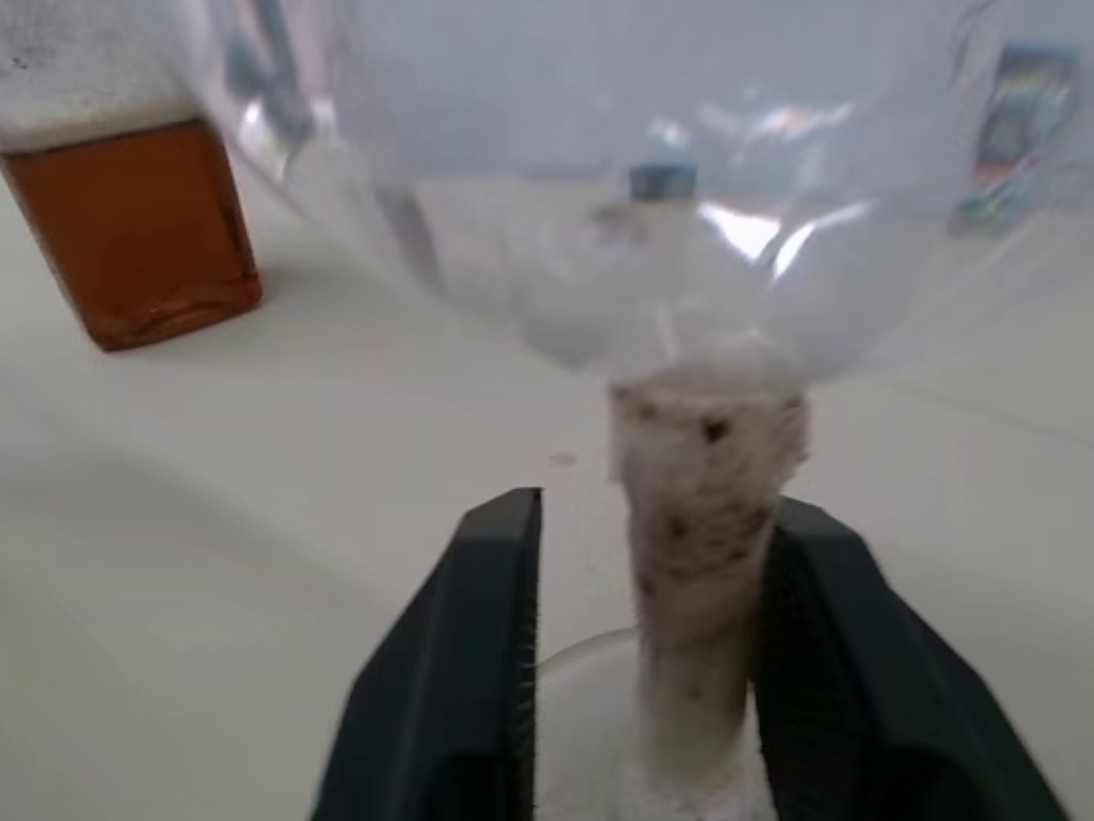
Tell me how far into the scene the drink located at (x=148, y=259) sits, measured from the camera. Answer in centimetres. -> 24.3 cm
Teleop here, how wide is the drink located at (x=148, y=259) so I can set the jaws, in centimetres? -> 5.8 cm
